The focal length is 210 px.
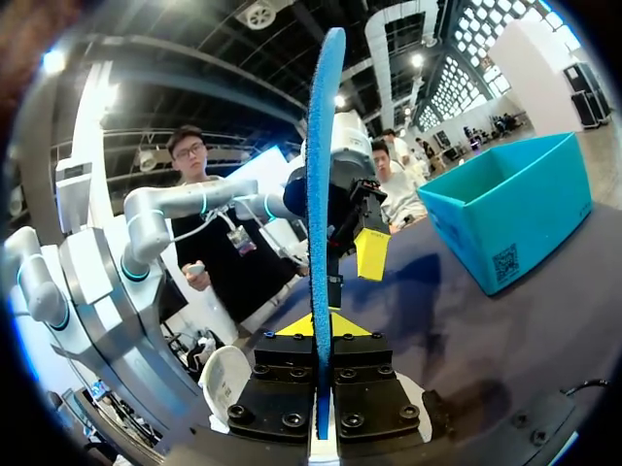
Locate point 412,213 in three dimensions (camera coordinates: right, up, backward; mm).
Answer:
(613, 179, -1331)

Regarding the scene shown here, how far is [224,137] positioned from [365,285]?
22.038 ft

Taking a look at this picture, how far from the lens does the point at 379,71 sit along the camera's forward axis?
4.956 meters

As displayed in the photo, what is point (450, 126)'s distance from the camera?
18.851 ft

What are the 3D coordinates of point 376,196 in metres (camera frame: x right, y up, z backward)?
(0.052, 0.043, -0.199)

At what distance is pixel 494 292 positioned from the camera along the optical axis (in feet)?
0.672

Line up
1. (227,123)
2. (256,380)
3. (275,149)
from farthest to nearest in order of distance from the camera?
(227,123)
(275,149)
(256,380)

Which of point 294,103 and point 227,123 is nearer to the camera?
point 227,123

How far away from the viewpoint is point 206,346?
62.47 inches

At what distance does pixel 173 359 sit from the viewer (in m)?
0.558

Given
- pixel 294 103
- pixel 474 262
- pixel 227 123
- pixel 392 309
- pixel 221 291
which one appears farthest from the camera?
pixel 294 103

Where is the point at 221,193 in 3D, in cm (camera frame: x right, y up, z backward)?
(-33.3, 14.5, -58.7)

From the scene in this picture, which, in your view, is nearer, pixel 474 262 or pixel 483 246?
pixel 483 246

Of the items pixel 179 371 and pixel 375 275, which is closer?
pixel 375 275

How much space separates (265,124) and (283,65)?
7.590 feet

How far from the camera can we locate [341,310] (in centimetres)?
46.9

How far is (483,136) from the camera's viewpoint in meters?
4.760

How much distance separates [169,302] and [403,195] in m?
2.862

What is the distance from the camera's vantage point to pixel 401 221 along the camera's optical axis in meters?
1.366

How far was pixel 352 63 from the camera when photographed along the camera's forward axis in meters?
4.655

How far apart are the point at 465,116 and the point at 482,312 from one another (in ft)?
26.847

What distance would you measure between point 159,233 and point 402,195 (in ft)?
4.858

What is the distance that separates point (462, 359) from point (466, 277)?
16.9 centimetres
